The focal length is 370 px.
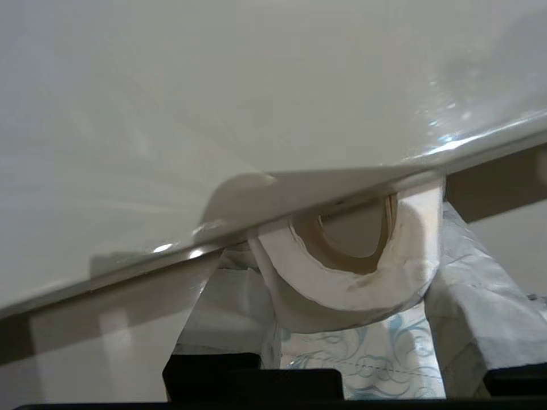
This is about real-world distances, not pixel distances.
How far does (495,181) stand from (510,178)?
0.036 feet

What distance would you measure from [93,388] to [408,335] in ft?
0.86

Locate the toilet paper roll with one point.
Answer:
(343, 285)

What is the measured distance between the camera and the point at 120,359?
1.018 ft

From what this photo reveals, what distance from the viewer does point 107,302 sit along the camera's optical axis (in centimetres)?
32.1

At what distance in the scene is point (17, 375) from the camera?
1.099 ft

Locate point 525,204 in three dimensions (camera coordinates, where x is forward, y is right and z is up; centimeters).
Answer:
(25.1, 18.3, 0.0)

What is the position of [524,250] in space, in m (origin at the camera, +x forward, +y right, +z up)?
(0.247, 0.180, -0.033)

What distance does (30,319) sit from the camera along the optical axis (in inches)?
13.29

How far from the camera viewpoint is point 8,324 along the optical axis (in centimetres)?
34.3

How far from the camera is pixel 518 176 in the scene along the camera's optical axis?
0.839 ft

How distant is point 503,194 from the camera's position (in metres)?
0.26

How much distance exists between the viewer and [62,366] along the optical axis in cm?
32.5

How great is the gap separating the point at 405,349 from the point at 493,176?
150mm

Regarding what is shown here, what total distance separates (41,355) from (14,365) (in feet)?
0.09
